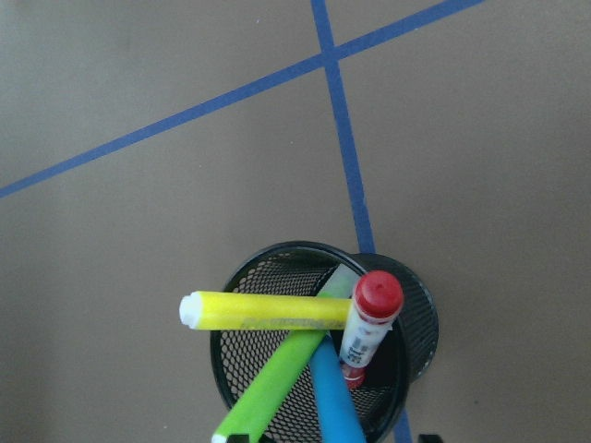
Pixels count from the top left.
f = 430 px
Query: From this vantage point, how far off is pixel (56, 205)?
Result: 400 millimetres.
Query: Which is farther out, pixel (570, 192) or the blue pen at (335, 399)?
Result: Pixel (570, 192).
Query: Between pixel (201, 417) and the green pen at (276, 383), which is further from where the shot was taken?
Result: Pixel (201, 417).
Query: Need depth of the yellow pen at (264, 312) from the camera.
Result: 165 millimetres.
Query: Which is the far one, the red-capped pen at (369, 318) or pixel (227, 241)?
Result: Pixel (227, 241).
